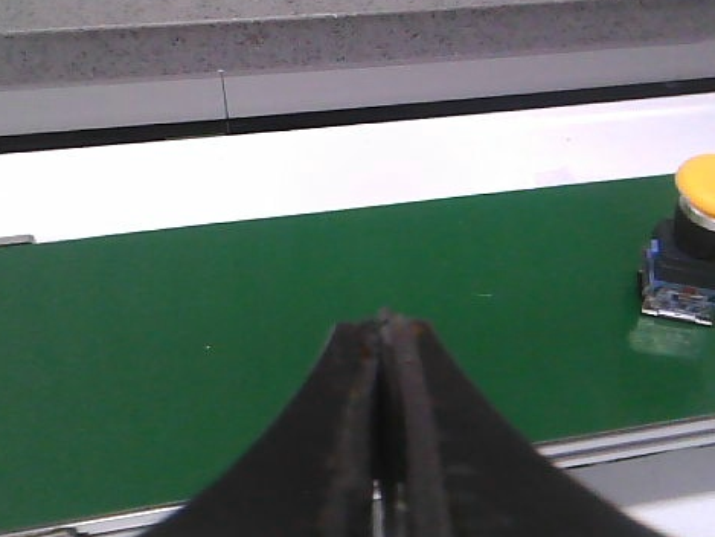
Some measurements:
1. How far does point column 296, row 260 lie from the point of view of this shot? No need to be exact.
Approximately 38cm.
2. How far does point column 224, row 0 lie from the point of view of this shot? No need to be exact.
Approximately 50cm.
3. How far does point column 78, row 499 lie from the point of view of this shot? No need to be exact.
Approximately 29cm.
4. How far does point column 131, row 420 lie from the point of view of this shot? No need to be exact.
Approximately 31cm.
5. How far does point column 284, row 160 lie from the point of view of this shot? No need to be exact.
Approximately 53cm.
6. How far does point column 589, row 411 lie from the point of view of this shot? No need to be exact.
Approximately 32cm.
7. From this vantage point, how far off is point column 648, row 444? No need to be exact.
The depth is 32cm.
